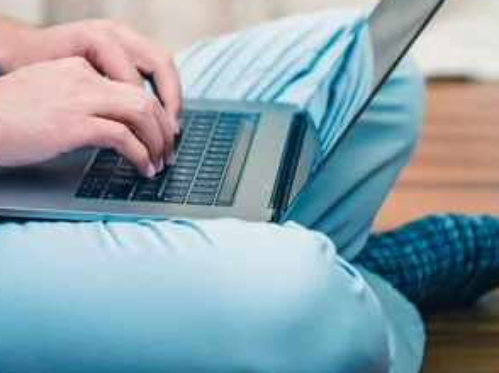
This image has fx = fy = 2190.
The laptop keyboard at column 185, row 172 lies at a distance from the laptop at column 224, row 131 of about 0.10 m.
In camera coordinates, the laptop has a depth of 1.50 m.
From where the picture was taken, the plaid sock is about 1.61 m away.
